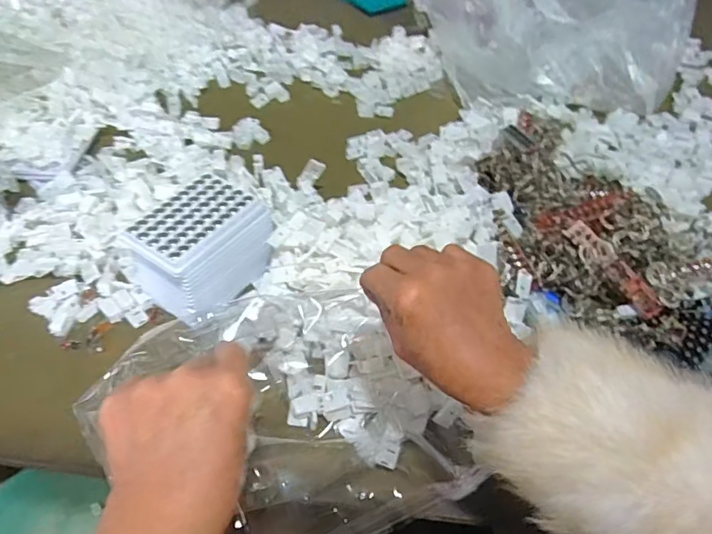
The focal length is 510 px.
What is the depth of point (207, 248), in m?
0.525
